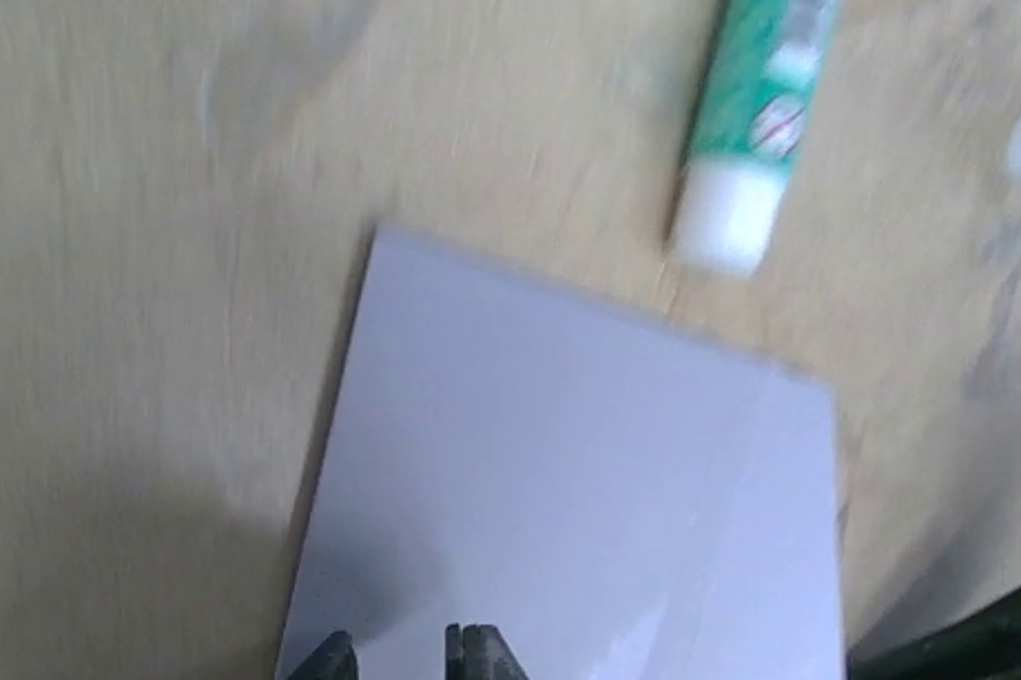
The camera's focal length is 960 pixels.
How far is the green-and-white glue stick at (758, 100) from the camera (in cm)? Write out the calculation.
Real size ≈ 1.9 cm
Edges: (704, 86), (806, 114)
Size in the image = √((806 − 704)² + (114 − 86)²) = 106 px
Depth = focal length × real size ÷ size in the image = 960 × 1.9 ÷ 106 = 17.2 cm
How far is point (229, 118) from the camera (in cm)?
12.6
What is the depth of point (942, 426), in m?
0.276
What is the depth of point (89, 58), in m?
0.114
